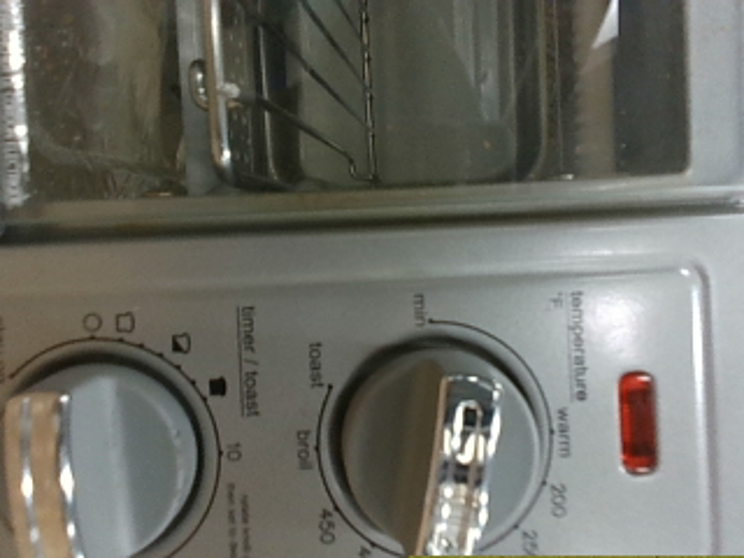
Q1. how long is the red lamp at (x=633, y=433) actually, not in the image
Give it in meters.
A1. 0.020 meters

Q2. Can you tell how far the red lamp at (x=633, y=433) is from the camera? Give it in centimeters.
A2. 13.5 centimeters

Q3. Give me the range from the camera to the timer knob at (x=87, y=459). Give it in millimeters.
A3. 116 millimeters

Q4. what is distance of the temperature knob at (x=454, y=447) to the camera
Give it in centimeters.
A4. 10.9 centimeters

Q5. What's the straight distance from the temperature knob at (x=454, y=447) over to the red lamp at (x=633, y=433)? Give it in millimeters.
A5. 45 millimeters

